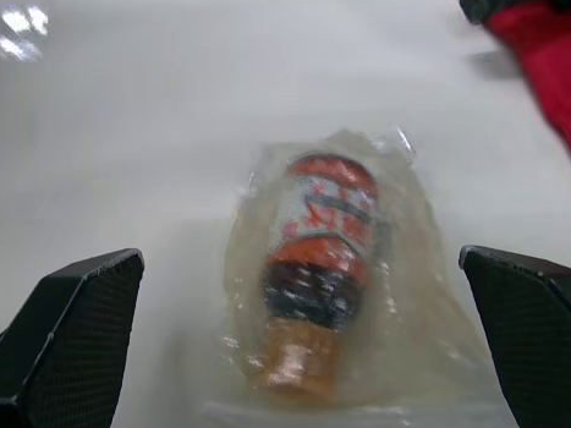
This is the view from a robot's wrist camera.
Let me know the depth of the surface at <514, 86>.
23.3 centimeters
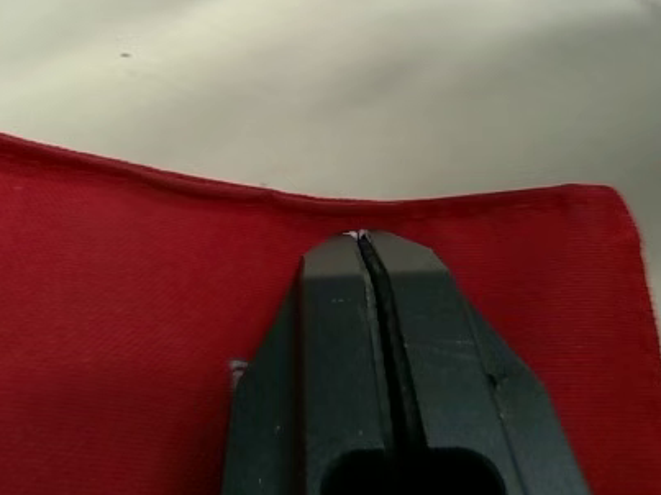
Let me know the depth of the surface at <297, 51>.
19.4 centimeters
